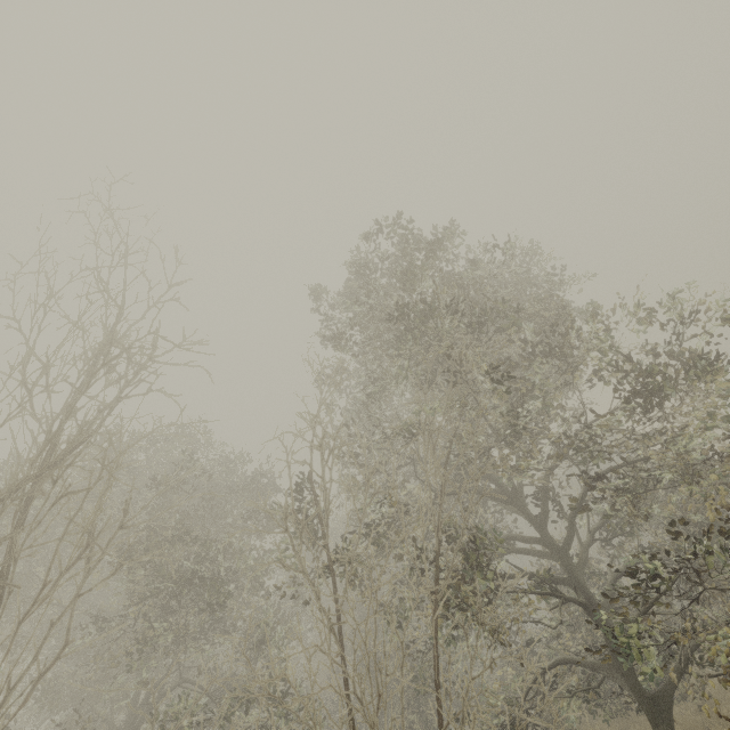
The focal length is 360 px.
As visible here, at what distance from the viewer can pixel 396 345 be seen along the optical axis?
9617mm

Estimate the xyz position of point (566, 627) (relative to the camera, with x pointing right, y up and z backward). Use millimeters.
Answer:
(6589, -8604, -11945)

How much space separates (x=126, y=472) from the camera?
13414 mm

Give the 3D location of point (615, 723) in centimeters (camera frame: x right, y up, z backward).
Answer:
(928, -1330, -1353)

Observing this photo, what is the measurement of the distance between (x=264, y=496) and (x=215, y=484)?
235cm

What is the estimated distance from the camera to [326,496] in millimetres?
6980

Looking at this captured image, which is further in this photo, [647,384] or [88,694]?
[88,694]

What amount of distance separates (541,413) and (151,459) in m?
14.3

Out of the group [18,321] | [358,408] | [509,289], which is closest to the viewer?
[18,321]

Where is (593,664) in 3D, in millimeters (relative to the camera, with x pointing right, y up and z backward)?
(5375, -7037, -8578)

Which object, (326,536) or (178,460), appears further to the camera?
(178,460)

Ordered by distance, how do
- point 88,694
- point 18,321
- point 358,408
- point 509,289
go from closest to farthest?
point 18,321, point 509,289, point 358,408, point 88,694

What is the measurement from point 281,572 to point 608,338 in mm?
24609

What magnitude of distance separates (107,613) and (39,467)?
477 inches

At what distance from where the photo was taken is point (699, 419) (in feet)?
21.9

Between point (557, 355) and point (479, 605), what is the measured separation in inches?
222

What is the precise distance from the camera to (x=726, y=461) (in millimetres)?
6379

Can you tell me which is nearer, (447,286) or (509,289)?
(447,286)

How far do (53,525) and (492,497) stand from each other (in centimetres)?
1524

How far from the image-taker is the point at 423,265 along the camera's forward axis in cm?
859

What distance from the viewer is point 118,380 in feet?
25.3

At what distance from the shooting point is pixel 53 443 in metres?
6.91

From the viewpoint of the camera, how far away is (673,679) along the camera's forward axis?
5.95 meters
